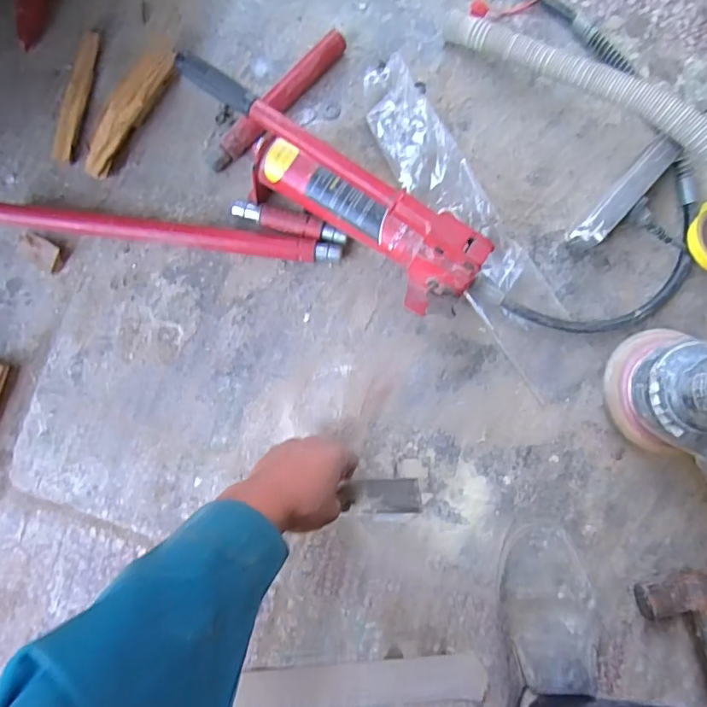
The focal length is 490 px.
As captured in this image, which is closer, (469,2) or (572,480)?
(572,480)

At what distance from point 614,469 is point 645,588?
13.1 centimetres

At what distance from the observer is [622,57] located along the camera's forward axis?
65.1 cm

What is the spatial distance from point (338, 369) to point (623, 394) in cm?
33.5

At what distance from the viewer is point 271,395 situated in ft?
2.00

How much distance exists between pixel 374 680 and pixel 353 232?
1.720ft

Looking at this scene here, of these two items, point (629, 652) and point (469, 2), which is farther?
point (469, 2)

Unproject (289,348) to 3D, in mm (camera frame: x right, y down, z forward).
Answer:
(-81, -6, 616)

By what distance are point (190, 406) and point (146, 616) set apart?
1.119ft

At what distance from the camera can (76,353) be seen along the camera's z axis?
2.048 feet

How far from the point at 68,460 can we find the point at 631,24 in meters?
0.94

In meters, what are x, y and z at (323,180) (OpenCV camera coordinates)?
(-0.035, -0.198, 0.557)

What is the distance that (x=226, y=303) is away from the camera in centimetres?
62.7

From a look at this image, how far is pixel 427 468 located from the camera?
1.940ft

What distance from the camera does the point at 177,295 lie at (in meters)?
0.63

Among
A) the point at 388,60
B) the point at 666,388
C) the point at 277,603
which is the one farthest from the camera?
the point at 388,60

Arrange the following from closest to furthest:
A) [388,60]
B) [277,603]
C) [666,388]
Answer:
1. [666,388]
2. [277,603]
3. [388,60]

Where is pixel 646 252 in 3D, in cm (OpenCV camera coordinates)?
(37.2, -12.8, 61.7)

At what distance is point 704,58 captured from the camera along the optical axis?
65.1cm

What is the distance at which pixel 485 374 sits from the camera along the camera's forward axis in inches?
23.73

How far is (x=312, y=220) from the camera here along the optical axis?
2.013ft

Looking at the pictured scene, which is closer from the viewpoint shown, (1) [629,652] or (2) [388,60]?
(1) [629,652]

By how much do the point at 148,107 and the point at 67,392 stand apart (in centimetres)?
38.6
